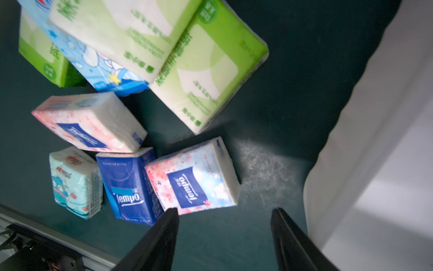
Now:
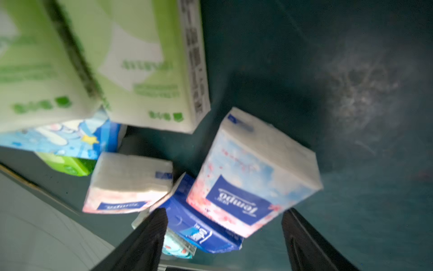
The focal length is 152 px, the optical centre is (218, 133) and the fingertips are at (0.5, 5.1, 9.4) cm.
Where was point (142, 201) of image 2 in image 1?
[104, 144]
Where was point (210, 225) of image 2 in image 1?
[145, 195]
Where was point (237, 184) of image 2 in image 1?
[197, 177]
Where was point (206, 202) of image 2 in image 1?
[164, 177]
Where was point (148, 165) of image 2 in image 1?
[132, 124]
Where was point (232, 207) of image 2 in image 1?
[181, 189]
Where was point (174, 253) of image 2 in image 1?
[71, 206]
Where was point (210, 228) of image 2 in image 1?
[144, 197]
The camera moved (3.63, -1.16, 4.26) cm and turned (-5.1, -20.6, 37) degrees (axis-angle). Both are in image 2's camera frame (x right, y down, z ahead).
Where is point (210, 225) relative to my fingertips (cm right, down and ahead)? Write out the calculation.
Same point in image 1: (145, 195)
Lens distortion: small, but non-square pixels can throw off triangulation
Depth by eye: about 11.8 cm
Right of the camera: about -0.7 cm
Down from the camera: about 6.7 cm
From the fingertips = (right, down, depth) - fingertips = (-0.7, 6.7, 11.8) - (0.5, 5.1, 9.4) = (-1.2, 1.6, 2.4) cm
Between the fingers? no
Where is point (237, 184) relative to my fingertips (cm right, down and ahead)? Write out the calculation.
Same point in image 1: (197, 177)
Lens distortion: small
With the camera's turn undone = (197, 177) rotated by (5.1, 20.6, -37) degrees = (276, 151)
Parallax in x = 276 - 237 = 39 px
Pixels from centre = 276 - 218 = 58 px
Depth = (focal length * move right - pixels from centre * move ahead) / parallax = (152 * 3.63 - 58 * 4.26) / 39 = (551.76 - 247.08) / 39 = 304.68 / 39 = 7.8 cm
Right of the camera: about 1.0 cm
Down from the camera: about 2.4 cm
From the fingertips = (right, down, depth) - fingertips = (1.0, 2.4, 7.8) - (0.5, 5.1, 9.4) = (0.5, -2.7, -1.6) cm
Between the fingers? no
